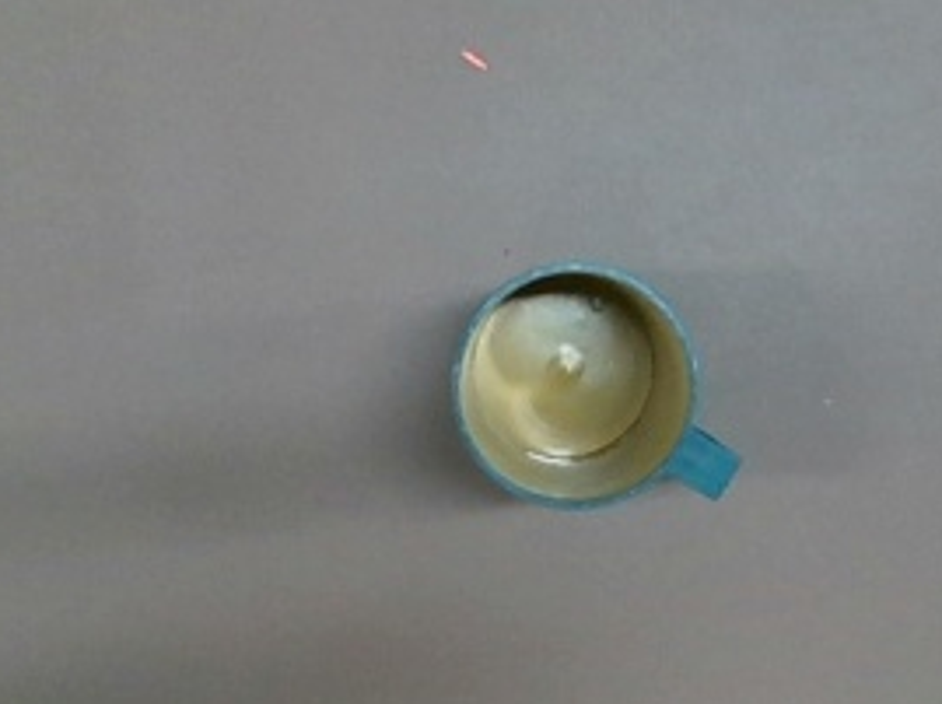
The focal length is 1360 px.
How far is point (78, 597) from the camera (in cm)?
54.7
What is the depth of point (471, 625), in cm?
55.4
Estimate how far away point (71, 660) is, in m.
0.549
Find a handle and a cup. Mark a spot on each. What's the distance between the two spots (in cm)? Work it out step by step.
Handle: pixel (705, 460), depth: about 52.9 cm
Cup: pixel (576, 366), depth: about 54.4 cm
Gap across the image: about 6.3 cm
Depth gap = 54.4 - 52.9 = 1.5 cm
Straight-line distance = sqrt(gap across the image^2 + depth gap^2) = sqrt(6.3^2 + 1.5^2) = 6.5 cm
